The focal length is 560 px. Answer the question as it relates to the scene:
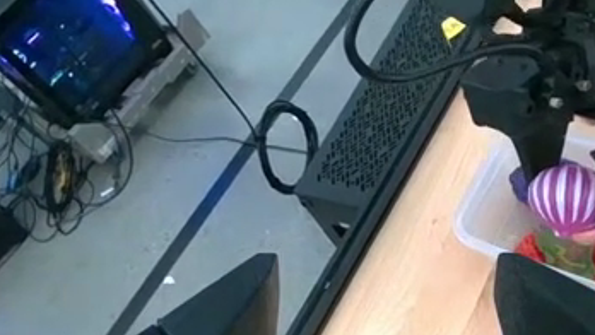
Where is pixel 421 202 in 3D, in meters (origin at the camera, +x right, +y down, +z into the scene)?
(0.118, 0.033, 0.519)

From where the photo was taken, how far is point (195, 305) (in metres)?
0.081

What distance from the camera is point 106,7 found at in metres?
2.248

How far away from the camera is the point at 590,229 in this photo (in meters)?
0.360

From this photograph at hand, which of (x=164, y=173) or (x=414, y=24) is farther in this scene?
(x=164, y=173)

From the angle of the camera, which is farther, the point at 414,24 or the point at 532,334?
the point at 414,24

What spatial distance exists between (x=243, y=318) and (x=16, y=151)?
2732mm

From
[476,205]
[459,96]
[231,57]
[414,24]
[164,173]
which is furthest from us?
[231,57]

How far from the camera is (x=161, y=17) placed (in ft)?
7.929

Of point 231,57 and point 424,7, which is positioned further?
point 231,57

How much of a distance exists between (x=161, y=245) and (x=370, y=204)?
1.529 metres

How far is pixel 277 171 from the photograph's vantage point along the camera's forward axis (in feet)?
6.122

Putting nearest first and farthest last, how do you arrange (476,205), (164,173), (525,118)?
1. (525,118)
2. (476,205)
3. (164,173)

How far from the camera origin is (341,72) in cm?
209.4

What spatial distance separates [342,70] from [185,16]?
755 millimetres

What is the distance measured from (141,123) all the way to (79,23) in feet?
1.567

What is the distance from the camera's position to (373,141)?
38.33 inches

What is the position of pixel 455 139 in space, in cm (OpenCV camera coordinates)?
(15.9, -2.8, 54.6)

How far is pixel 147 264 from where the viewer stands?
191.4cm

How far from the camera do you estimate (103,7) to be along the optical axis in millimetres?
2240

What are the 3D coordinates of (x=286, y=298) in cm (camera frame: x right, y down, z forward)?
(-2.9, 37.1, 156.4)

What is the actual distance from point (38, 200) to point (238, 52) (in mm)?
1071

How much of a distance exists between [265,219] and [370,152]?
881 millimetres
